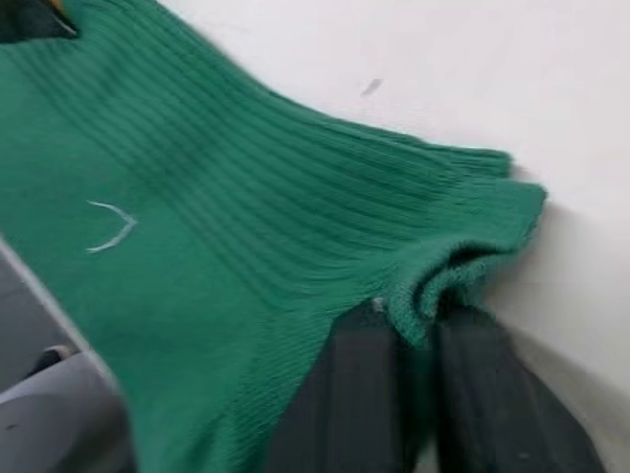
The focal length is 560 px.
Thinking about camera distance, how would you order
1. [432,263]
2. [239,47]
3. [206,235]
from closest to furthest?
[432,263]
[206,235]
[239,47]

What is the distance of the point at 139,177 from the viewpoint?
0.15 metres

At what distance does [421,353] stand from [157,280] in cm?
7.8

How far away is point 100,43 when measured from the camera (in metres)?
0.18

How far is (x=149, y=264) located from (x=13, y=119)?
2.85 inches

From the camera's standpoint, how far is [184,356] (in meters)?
0.12

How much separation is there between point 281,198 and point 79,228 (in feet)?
0.19

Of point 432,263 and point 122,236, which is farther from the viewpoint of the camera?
point 122,236

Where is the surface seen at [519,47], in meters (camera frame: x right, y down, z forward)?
(0.047, -0.043, 0.124)

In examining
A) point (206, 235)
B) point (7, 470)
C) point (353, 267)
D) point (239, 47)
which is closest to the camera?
point (353, 267)

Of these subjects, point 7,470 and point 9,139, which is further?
point 7,470

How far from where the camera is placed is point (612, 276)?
3.87 inches

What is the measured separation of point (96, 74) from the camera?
0.17 m

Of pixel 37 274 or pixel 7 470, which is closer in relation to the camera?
pixel 37 274

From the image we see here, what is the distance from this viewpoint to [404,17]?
141mm

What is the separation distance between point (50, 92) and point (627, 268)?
0.17 meters

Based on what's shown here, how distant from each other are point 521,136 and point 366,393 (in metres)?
0.07

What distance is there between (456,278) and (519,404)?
0.101 ft

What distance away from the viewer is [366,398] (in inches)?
2.52

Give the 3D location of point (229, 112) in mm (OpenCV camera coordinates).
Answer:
(-23, -33, 151)

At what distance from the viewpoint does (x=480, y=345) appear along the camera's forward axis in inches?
2.84

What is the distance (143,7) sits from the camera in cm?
17.8

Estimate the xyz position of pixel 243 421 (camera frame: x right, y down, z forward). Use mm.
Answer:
(-13, 35, 103)
